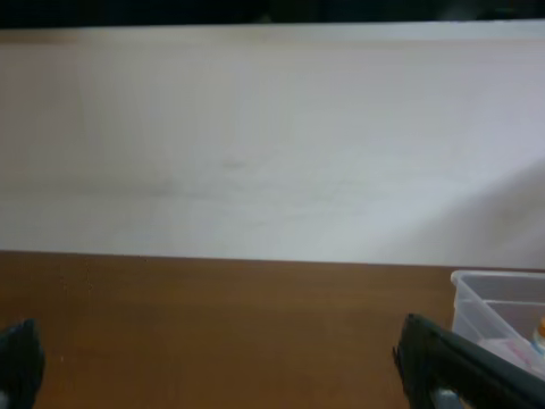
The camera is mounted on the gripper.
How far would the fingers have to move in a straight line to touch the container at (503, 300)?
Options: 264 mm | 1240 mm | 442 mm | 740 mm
442 mm

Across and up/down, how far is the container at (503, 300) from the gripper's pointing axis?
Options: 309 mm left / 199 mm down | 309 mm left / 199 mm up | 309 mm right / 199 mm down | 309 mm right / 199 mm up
309 mm right / 199 mm down

